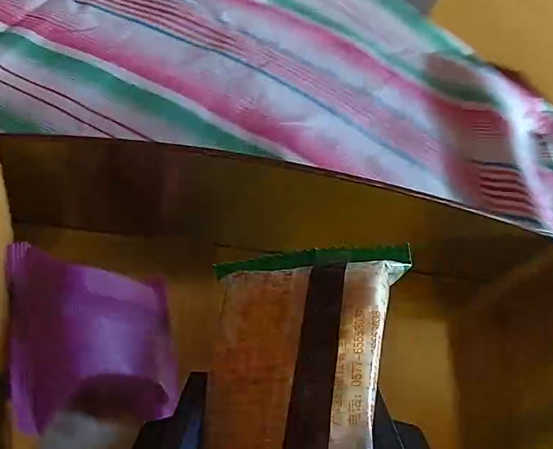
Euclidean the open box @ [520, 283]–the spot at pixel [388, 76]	154 millimetres.
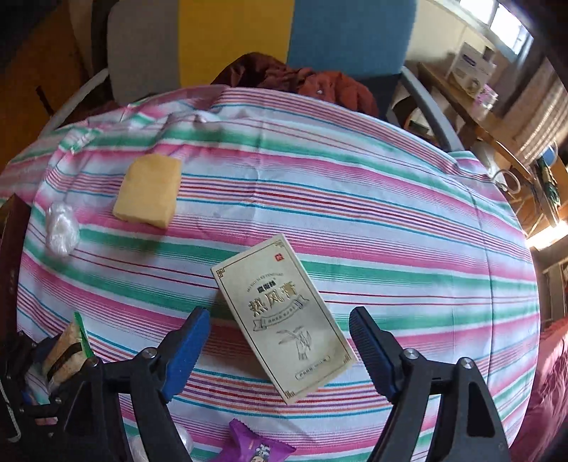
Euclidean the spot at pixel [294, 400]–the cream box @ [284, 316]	51 millimetres.
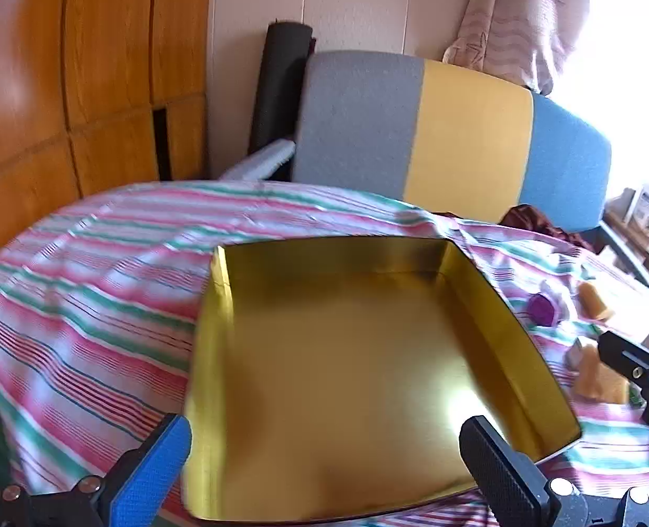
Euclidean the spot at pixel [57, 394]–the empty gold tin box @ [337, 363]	275 millimetres.
